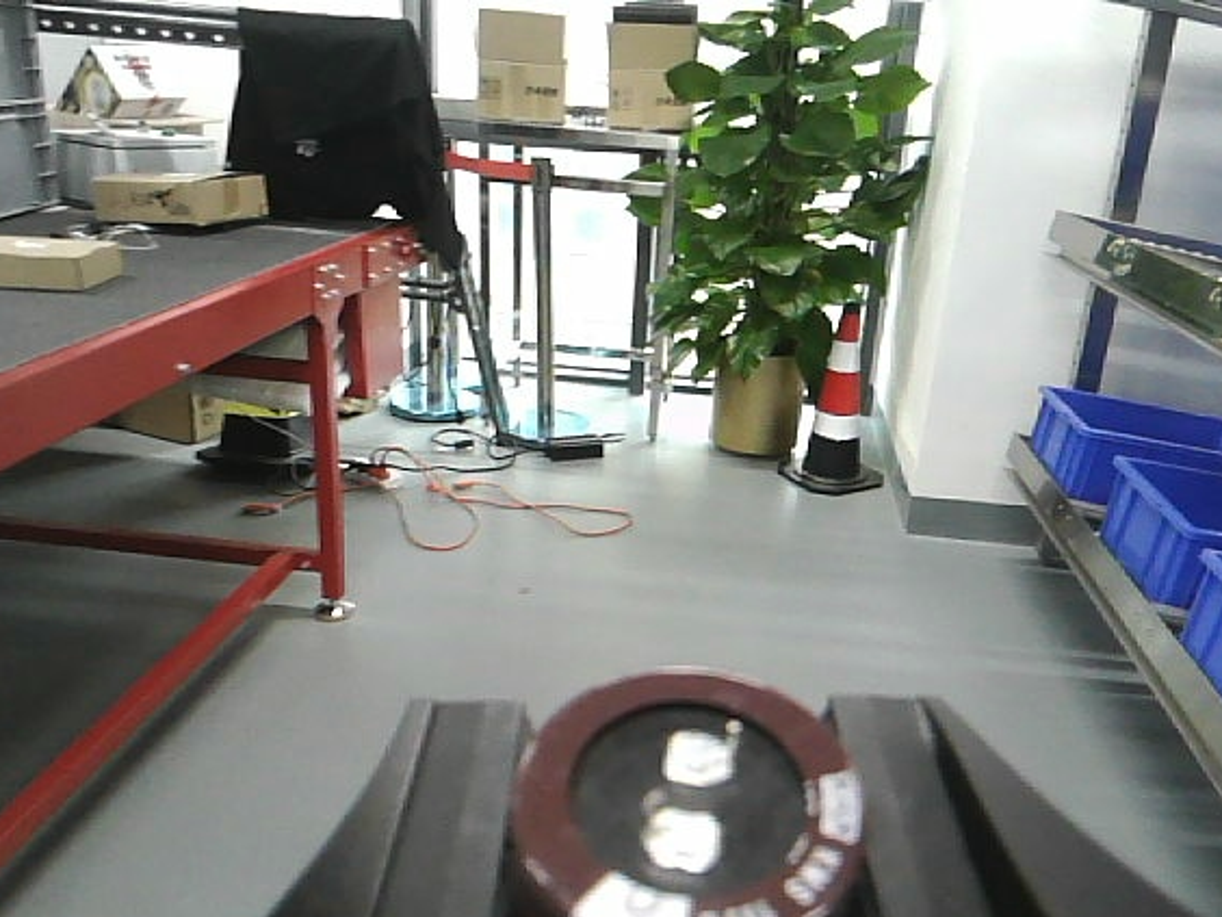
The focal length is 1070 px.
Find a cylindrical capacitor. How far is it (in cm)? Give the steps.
Position in the image: (685, 822)
Edge pixels: (516, 855), (859, 855)
Size in the image = 859 - 516 = 343 px
Physical size: about 2.7 cm
Depth = focal length * physical size / size in the image = 1070 * 2.7 / 343 = 8.4 cm
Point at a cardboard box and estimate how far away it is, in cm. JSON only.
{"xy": [200, 200], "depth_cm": 211.4}
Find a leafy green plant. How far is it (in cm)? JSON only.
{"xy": [791, 183], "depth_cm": 293.2}
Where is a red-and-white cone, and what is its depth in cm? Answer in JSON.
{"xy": [830, 471], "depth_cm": 304.5}
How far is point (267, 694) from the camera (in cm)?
199.5
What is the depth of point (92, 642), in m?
2.11
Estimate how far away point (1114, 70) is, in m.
2.34
